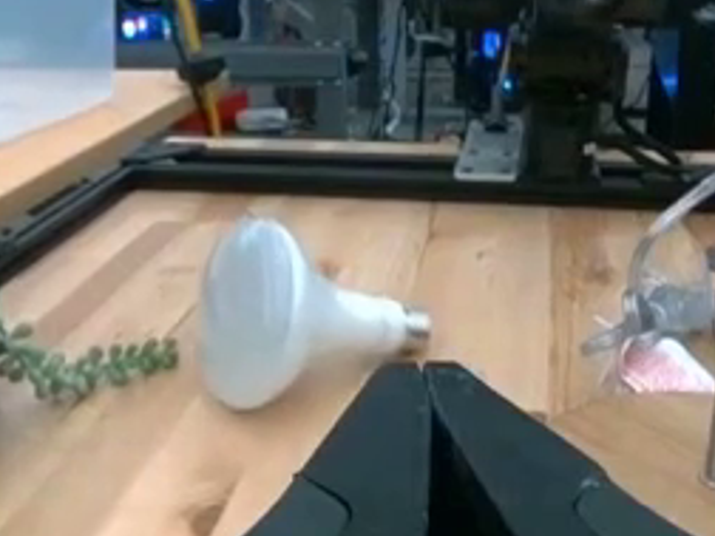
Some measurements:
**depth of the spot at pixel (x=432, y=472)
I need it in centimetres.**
about 8.2 centimetres

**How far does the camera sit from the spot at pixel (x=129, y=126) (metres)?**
about 0.885 metres

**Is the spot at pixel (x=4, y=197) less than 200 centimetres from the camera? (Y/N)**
Y

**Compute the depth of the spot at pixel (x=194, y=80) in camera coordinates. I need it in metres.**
about 0.983 metres

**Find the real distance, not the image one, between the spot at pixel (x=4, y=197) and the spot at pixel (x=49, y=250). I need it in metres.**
about 0.069 metres

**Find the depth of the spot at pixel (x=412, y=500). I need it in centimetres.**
about 7.1 centimetres

